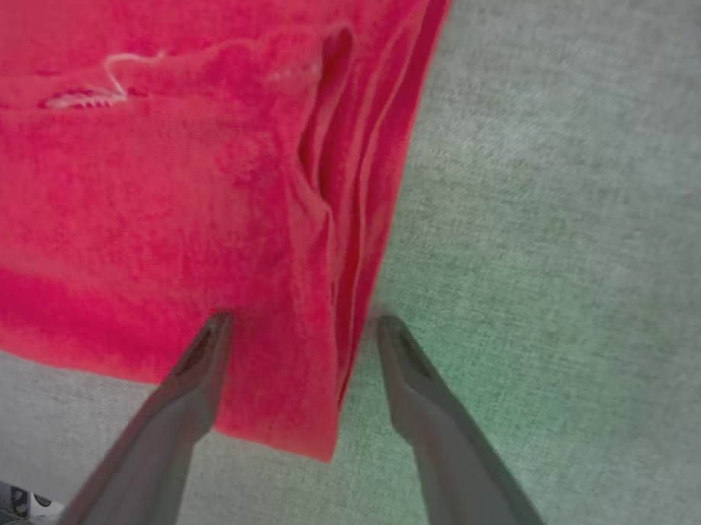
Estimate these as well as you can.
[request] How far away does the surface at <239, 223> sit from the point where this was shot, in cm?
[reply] 9.6
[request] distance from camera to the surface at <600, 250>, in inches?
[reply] 3.8
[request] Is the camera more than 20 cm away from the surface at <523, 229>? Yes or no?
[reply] no
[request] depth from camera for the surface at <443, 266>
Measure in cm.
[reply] 9.8
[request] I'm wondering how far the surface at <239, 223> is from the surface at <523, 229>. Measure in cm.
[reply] 7.1
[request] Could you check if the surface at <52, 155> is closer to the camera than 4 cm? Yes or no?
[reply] no
